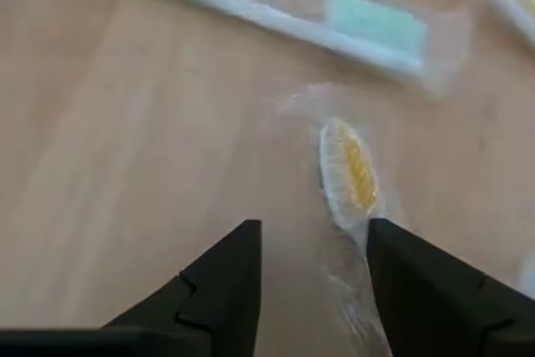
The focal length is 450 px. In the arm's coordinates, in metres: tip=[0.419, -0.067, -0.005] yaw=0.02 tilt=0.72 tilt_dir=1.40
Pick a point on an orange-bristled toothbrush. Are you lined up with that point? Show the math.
Orange-bristled toothbrush: at (350, 170)
Going straight down, the gripper lands at: (313, 234)
Offset right in the picture ≈ 0.008 m
Offset up in the picture ≈ 0.016 m
Picture right, in the arm's axes = (cos(yaw), sin(yaw)) = (cos(0.02), sin(0.02)) = (1.000, 0.020)
Picture up, in the arm's axes = (-sin(yaw), cos(yaw)) = (-0.020, 1.000)
Move = offset right × picture right + offset up × picture up = 0.008 × (1.000, 0.020) + 0.016 × (-0.020, 1.000) = (0.008, 0.016) m
New position = tip + move = (0.419, -0.067) + (0.008, 0.016) = (0.427, -0.051) m
Length of the move = √(0.008² + 0.016²) = 0.018 m
Lined up (within 0.02 m)? 0.018 < 0.02, so yes
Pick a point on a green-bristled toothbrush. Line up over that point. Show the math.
Green-bristled toothbrush: at (376, 28)
Going straight down, the gripper lands at: (313, 234)
Offset right in the picture ≈ 0.018 m
Offset up in the picture ≈ 0.059 m
Picture right, in the arm's axes = (cos(yaw), sin(yaw)) = (cos(0.02), sin(0.02)) = (1.000, 0.020)
Picture up, in the arm's axes = (-sin(yaw), cos(yaw)) = (-0.020, 1.000)
Move = offset right × picture right + offset up × picture up = 0.018 × (1.000, 0.020) + 0.059 × (-0.020, 1.000) = (0.017, 0.059) m
New position = tip + move = (0.419, -0.067) + (0.017, 0.059) = (0.436, -0.008) m
Length of the move = √(0.017² + 0.059²) = 0.061 m
Lined up before the move (within 0.02 m)? 0.061 ≥ 0.02, so no
